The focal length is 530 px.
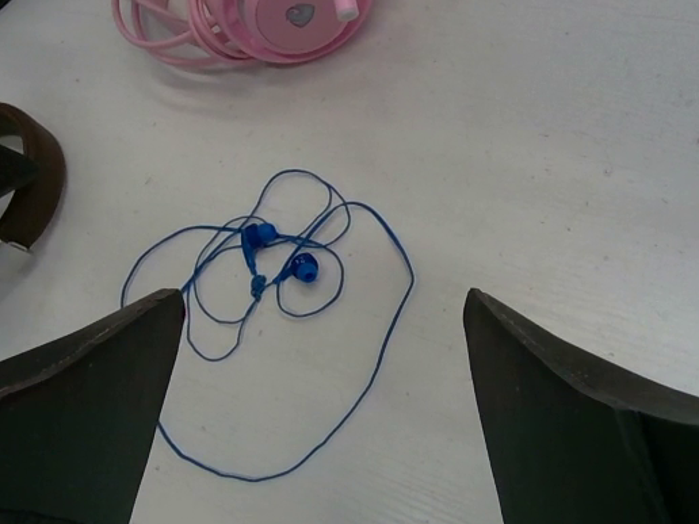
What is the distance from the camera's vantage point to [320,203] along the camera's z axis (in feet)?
1.094

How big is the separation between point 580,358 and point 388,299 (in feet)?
0.679

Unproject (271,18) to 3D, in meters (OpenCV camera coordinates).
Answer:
(-0.045, -0.142, 0.302)

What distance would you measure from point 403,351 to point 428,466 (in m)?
0.061

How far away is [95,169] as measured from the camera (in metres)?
0.392

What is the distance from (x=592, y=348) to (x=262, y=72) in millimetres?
276

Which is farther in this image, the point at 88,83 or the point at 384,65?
the point at 88,83

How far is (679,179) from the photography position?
278mm

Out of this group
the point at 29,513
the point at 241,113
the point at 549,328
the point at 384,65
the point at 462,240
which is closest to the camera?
the point at 29,513

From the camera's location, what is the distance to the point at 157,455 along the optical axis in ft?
1.060

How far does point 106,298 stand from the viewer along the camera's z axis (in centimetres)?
36.2

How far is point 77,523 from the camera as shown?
0.094 meters

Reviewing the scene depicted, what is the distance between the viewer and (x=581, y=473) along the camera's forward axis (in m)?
0.082

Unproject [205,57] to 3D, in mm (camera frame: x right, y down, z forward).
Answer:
(-105, -149, 380)

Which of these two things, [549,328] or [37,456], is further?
[549,328]

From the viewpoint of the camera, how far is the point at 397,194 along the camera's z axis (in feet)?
1.052

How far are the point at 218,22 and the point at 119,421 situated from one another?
0.269 metres

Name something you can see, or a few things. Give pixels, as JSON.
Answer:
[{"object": "thin blue cord", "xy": [390, 324]}]
